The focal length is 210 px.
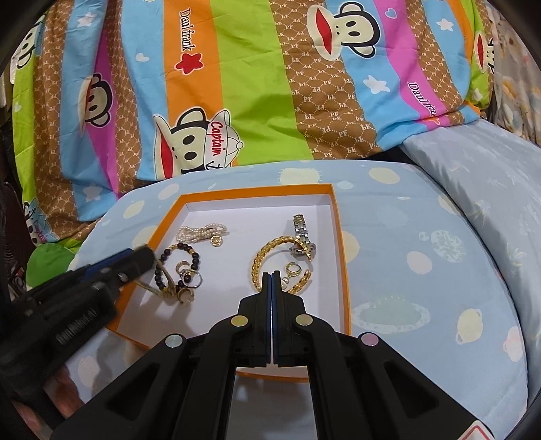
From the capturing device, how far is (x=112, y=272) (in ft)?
0.32

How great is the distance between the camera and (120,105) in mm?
423

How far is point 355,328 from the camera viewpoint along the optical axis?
145 millimetres

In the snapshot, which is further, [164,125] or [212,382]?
[164,125]

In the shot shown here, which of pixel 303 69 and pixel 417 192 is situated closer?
pixel 417 192

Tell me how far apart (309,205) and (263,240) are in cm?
7.7

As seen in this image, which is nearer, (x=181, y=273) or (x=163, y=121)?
(x=181, y=273)

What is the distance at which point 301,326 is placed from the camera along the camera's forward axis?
0.07 m

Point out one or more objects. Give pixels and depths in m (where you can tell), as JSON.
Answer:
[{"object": "bead bracelet", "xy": [196, 257]}, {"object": "gold chain bangle", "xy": [265, 250]}, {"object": "silver watch", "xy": [301, 227], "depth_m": 0.212}]

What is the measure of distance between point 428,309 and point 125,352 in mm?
293

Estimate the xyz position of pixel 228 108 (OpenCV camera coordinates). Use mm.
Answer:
(-92, -256, 394)

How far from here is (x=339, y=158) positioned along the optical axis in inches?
15.35

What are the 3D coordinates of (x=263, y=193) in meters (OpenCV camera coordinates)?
(-0.010, -0.043, 0.263)

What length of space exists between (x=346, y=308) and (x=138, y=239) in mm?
295

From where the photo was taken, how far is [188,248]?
0.769 feet

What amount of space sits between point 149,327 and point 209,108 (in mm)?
430

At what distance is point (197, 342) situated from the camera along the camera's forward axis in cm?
6.9

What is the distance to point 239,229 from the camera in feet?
0.83
